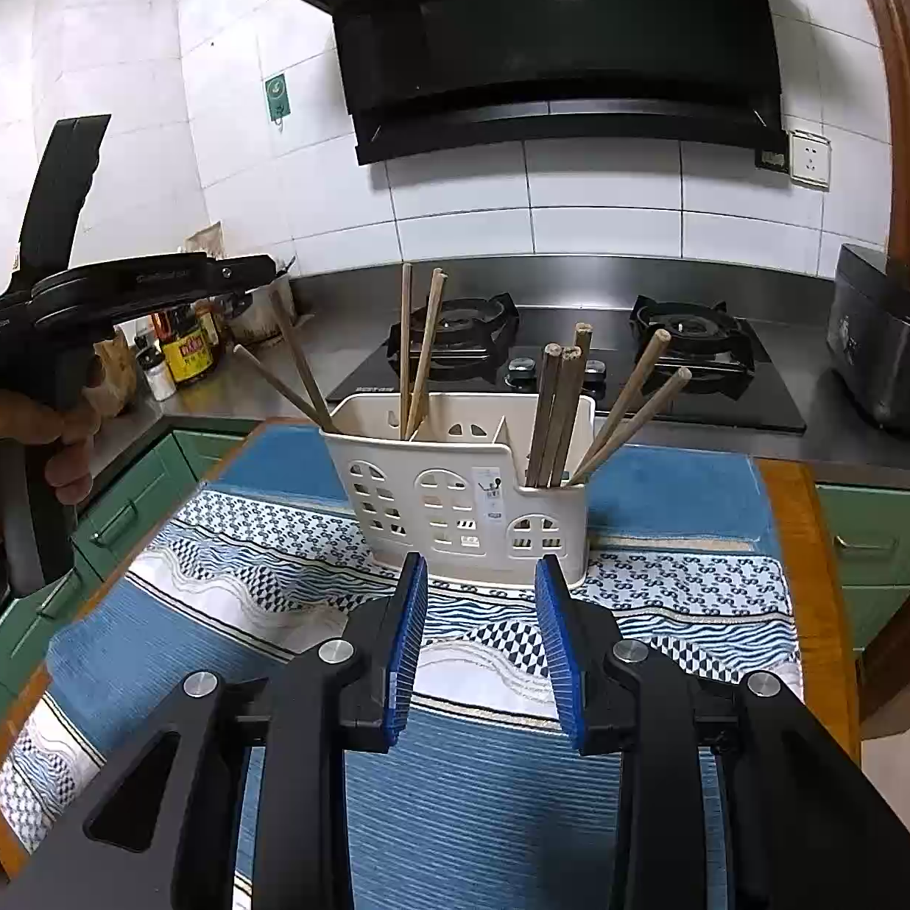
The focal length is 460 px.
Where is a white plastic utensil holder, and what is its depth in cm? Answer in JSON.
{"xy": [447, 492], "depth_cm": 31.1}
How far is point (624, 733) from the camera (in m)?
0.065
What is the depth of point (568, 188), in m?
0.828
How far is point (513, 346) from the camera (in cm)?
82.0
